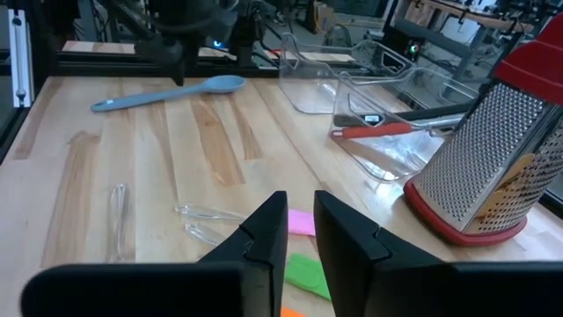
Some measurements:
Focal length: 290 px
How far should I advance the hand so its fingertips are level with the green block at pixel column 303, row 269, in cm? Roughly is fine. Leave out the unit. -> 13
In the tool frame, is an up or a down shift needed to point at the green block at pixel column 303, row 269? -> down
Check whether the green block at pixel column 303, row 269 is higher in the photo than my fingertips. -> no
